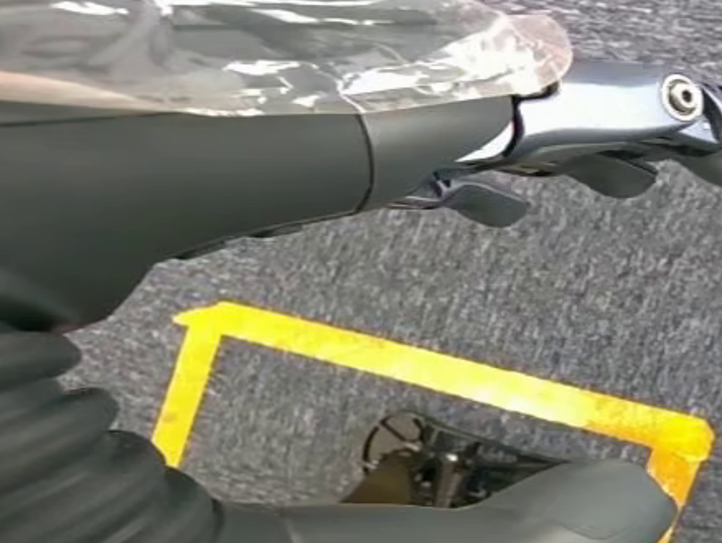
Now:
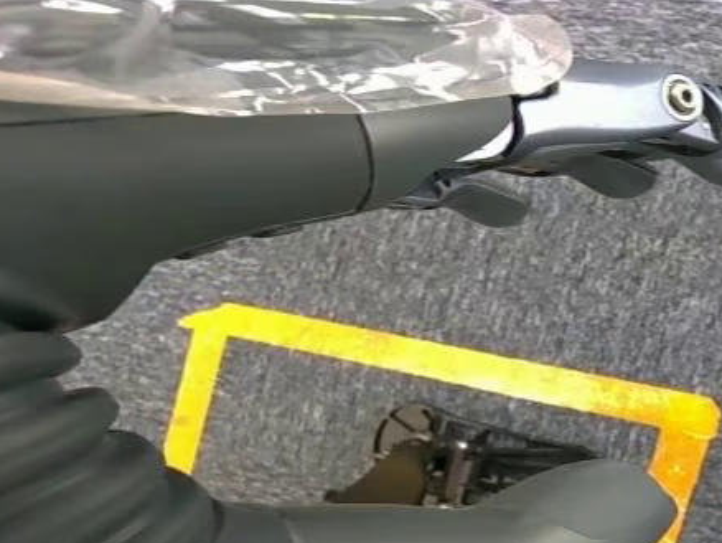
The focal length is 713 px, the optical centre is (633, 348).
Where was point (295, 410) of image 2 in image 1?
[286, 412]
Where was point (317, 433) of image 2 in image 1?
[306, 437]
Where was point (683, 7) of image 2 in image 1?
[704, 25]
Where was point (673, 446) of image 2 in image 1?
[663, 466]
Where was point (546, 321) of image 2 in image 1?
[544, 334]
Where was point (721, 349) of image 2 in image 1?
[718, 371]
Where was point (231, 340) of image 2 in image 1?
[225, 339]
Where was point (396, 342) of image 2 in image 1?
[392, 349]
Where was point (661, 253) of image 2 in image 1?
[665, 272]
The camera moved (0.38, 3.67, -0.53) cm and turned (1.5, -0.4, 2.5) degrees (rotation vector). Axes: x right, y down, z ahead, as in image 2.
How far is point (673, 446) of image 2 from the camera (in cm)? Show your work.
In image 1: (663, 466)
Lens distortion: small
Without the rotation = (663, 466) rotated by (-1.5, 0.4, -2.5) degrees = (674, 484)
Shift in y = 484 - 446 = 38 px
Pixels from centre = 484 - 348 = 136 px
Depth = (focal length * move down - pixels from centre * move ahead) / shift = (713 * 3.67 - 136 * (-0.53)) / 38 = (2616.71 - (-72.08)) / 38 = 2688.79 / 38 = 70.8 cm
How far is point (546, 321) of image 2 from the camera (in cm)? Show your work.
In image 1: (544, 334)
Lens distortion: small
Without the rotation = (544, 334) rotated by (-1.5, 0.4, -2.5) degrees = (549, 356)
Shift in y = 356 - 321 = 35 px
Pixels from centre = 356 - 348 = 8 px
Depth = (focal length * move down - pixels from centre * move ahead) / shift = (713 * 3.67 - 8 * (-0.53)) / 35 = (2616.71 - (-4.24)) / 35 = 2620.95 / 35 = 74.9 cm
